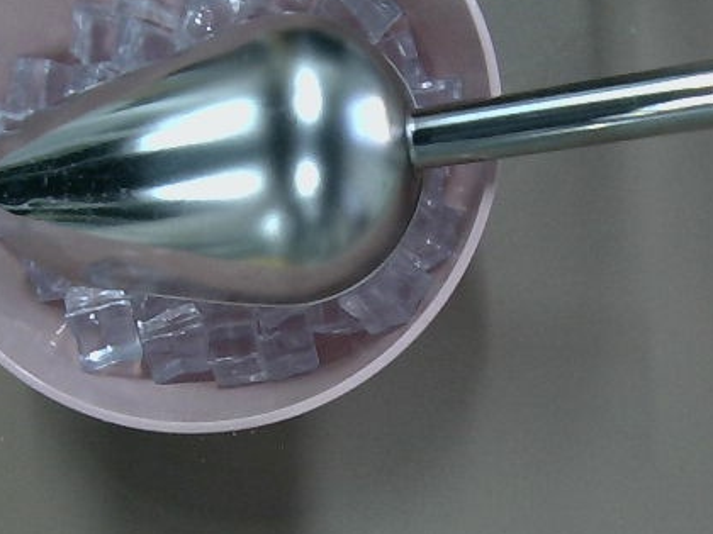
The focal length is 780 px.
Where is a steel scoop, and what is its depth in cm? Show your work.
Location: (240, 172)
Endpoints: (313, 18), (403, 232)
Size in the image = sqrt((403 - 313)^2 + (232 - 18)^2) = 232 px
Actual size ≈ 7.3 cm
Distance from the camera = focal length * actual size / size in the image = 780 * 7.3 / 232 = 24.5 cm
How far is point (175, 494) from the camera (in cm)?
35.3
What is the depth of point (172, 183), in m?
0.250
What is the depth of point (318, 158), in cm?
24.0
